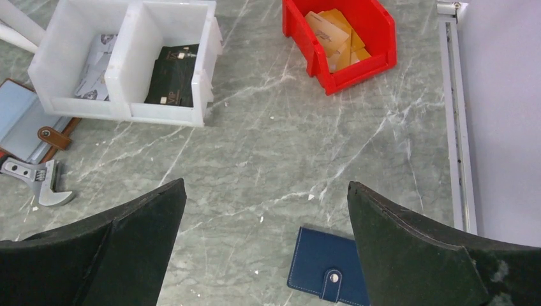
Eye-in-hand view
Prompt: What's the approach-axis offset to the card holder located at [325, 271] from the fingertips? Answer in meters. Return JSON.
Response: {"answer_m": 0.024}

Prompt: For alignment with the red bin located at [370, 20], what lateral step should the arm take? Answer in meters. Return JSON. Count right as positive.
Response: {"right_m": 0.151}

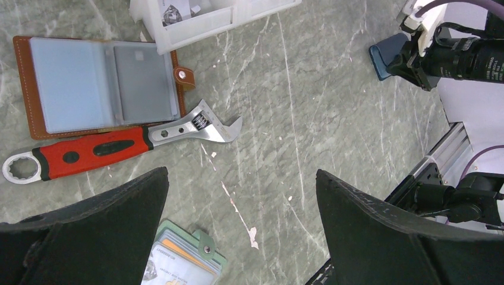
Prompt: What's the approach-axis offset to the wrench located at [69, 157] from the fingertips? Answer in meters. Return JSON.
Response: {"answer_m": 0.070}

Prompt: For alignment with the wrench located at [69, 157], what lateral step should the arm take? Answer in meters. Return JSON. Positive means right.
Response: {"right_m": -0.180}

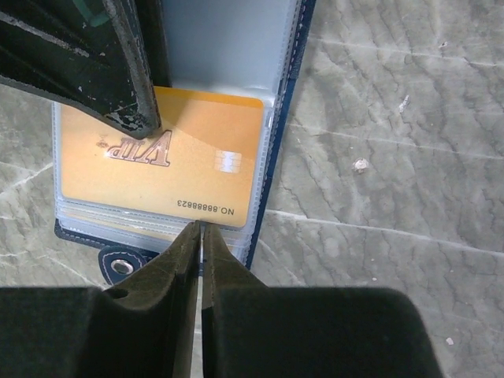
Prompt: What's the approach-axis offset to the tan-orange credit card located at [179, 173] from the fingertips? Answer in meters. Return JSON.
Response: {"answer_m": 0.015}

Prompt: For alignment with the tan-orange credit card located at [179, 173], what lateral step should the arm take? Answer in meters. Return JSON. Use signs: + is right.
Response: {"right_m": -0.009}

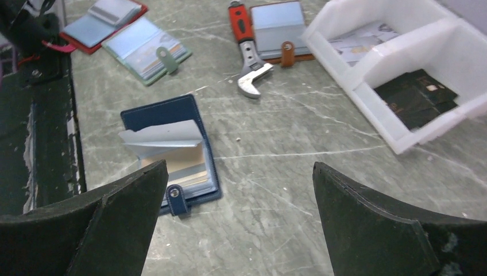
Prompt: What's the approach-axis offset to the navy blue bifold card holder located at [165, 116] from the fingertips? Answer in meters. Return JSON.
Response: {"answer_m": 0.155}

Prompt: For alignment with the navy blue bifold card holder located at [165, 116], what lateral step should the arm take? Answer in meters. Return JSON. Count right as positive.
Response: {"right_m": -0.106}

